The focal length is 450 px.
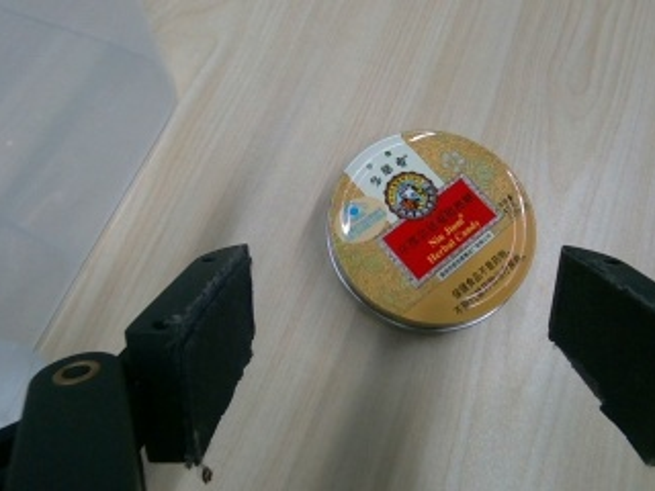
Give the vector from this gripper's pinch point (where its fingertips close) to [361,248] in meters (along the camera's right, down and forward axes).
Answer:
(-0.008, -0.007, 0.032)

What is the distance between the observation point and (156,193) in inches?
7.07

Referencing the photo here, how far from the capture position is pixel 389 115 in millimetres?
189

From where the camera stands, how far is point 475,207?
0.148 m

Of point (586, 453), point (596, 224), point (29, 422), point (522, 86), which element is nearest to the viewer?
point (29, 422)

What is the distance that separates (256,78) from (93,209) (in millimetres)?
86

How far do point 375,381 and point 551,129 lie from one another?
13.0 centimetres

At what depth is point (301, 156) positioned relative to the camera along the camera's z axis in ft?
0.603

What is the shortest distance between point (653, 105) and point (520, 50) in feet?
0.213

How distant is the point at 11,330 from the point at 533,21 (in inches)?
9.72

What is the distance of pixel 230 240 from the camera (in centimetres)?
17.3

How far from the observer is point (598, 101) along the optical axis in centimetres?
18.9

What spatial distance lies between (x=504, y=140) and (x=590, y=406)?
10.9 cm

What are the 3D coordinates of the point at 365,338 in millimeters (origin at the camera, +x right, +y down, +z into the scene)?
(14, 33, 159)

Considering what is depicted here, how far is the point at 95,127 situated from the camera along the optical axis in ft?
0.499

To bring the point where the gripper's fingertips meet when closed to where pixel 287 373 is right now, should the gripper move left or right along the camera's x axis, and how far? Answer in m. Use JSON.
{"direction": "left", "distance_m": 0.033}

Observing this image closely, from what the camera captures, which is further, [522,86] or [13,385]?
[522,86]

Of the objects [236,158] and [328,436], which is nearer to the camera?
[328,436]

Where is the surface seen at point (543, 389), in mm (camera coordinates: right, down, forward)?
(77, 51, 151)

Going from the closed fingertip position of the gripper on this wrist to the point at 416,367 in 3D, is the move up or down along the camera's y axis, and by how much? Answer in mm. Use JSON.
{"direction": "down", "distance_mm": 36}

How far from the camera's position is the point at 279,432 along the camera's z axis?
0.150m

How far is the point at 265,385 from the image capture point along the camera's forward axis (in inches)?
6.10

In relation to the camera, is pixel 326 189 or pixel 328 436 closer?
pixel 328 436

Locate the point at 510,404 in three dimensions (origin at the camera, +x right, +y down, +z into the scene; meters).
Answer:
(0.064, 0.056, 0.150)

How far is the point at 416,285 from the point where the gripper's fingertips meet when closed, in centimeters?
3.0

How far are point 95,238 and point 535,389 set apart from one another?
16.9 cm

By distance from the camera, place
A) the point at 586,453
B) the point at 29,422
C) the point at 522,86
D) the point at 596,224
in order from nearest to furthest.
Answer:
the point at 29,422, the point at 586,453, the point at 596,224, the point at 522,86
